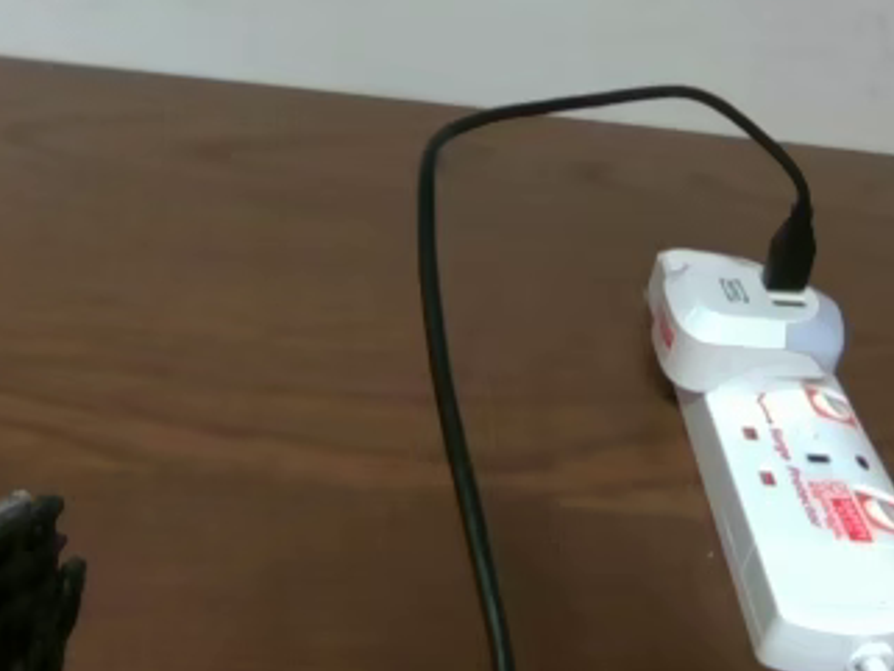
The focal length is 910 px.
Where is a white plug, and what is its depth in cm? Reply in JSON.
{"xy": [842, 586], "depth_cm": 27.1}
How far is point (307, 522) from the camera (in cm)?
29.9
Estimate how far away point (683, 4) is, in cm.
59.1
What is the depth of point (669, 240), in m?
0.487
